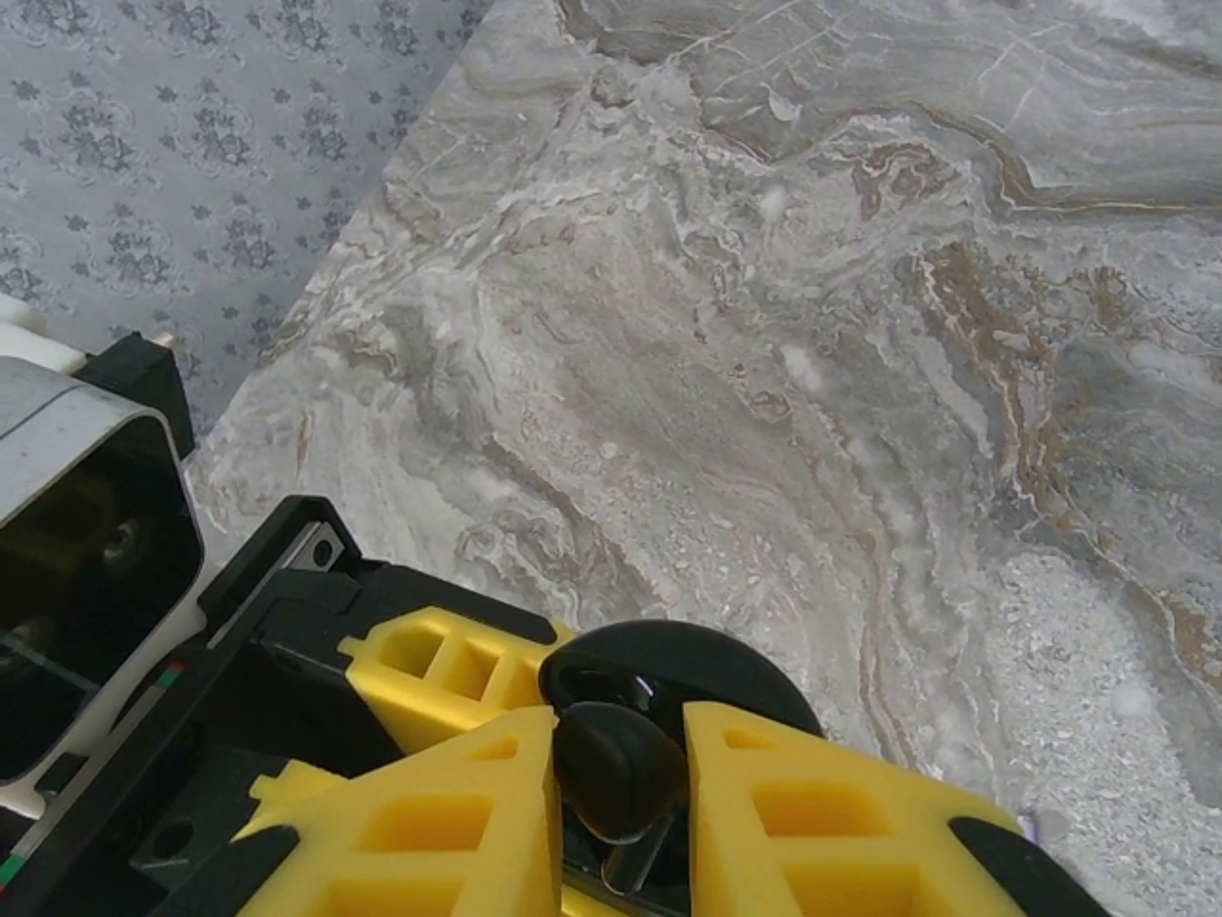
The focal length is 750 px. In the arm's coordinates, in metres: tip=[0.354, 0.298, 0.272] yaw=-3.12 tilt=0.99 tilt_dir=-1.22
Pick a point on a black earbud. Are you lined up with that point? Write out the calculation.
Black earbud: at (613, 765)
Going straight down, the gripper lands at: (621, 741)
Error right in the picture: about 0.003 m
Error up in the picture: about -0.003 m
Picture right, in the arm's axes = (cos(yaw), sin(yaw)) = (cos(-3.12), sin(-3.12)) = (-1.000, -0.022)
Picture up, in the arm's axes = (-sin(yaw), cos(yaw)) = (0.022, -1.000)
Move = error right * picture right + error up * picture up = 0.003 * (-1.000, -0.022) + (-0.003) * (0.022, -1.000) = (-0.003, 0.003) m
Goal = tip + move = (0.354, 0.298) + (-0.003, 0.003) = (0.351, 0.301) m
Distance to move = sqrt((-0.003)^2 + 0.003^2) = 0.004 m
Lined up (within 0.02 m)? 0.004 < 0.02, so yes
